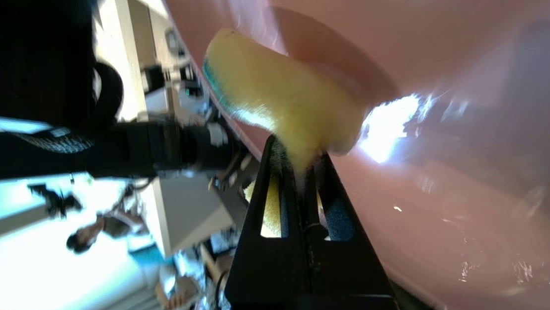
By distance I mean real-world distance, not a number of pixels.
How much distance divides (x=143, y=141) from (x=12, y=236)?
379.3 cm

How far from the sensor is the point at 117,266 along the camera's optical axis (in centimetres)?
379.1

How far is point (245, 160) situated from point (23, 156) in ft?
1.00

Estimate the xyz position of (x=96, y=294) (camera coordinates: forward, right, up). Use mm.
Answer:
(3687, -2126, -1654)

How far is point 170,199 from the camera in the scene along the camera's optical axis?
1683 millimetres

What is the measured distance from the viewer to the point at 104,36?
3.605 ft

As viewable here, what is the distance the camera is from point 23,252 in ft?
10.53

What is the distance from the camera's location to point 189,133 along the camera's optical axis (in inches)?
19.43

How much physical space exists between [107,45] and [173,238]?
1.03 metres

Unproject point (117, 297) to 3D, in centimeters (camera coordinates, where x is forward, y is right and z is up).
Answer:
(384.7, -195.3, -176.2)

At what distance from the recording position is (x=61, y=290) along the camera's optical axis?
135.82 inches

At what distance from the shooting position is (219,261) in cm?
193.9

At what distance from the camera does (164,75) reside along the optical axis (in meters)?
2.13

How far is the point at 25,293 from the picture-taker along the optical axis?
127.69 inches

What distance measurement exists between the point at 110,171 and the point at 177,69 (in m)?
1.90

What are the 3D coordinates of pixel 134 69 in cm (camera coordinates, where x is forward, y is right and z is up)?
(100.5, -45.4, 27.3)

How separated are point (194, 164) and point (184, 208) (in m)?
1.33

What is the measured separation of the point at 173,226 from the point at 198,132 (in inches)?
52.46
